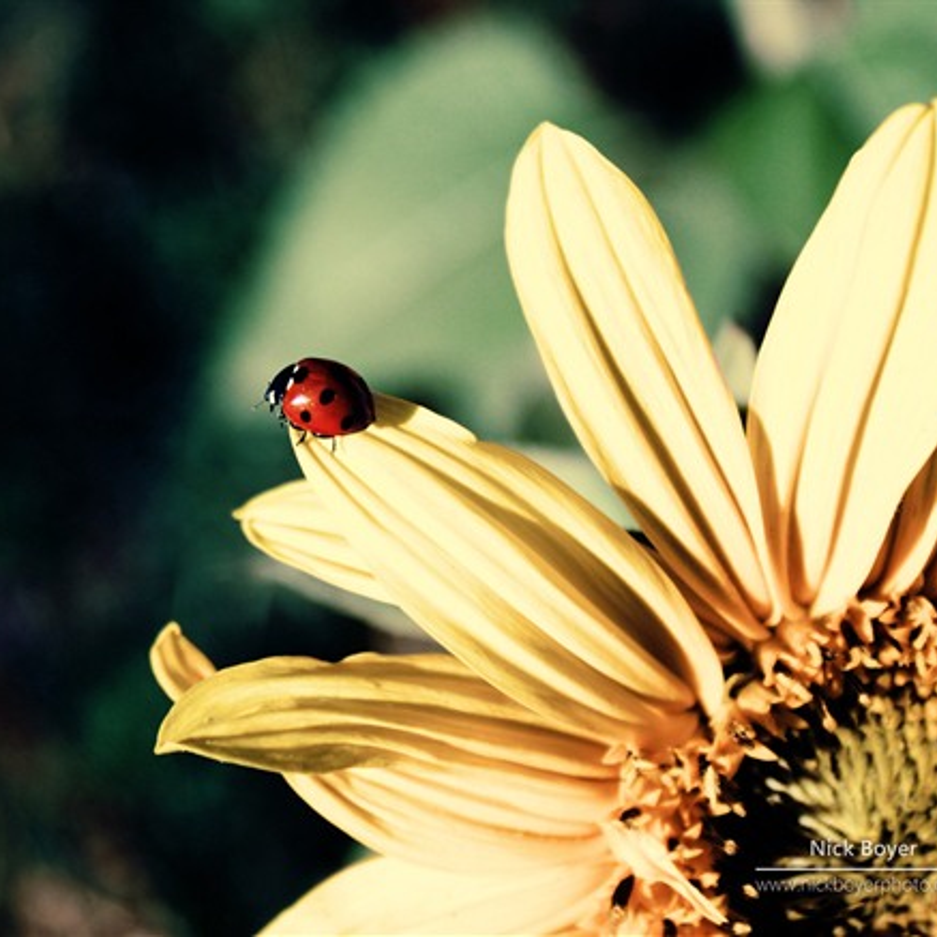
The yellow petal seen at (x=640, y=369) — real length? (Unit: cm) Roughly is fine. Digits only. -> 4
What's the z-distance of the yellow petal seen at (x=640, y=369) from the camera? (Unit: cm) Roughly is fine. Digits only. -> 15
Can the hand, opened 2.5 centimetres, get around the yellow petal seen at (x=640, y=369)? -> yes
